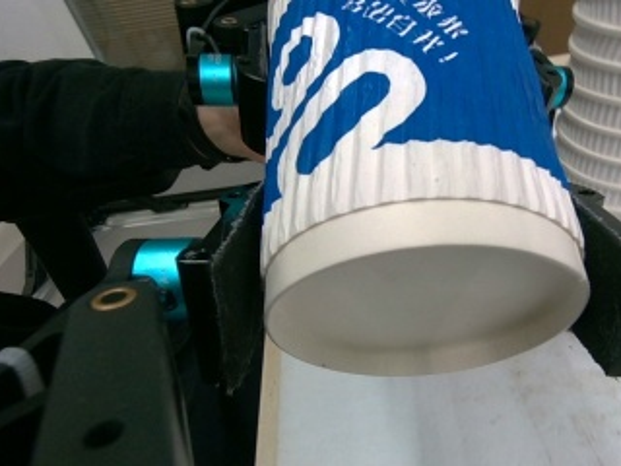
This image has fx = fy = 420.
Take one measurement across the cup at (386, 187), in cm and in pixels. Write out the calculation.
Physical size ~ 5.7 cm
Edge pixels: (266, 187), (565, 187)
Size in pixels = 565 - 266 = 299 px
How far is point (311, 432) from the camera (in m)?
0.237
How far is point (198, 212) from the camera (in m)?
1.459
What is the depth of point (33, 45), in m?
1.899
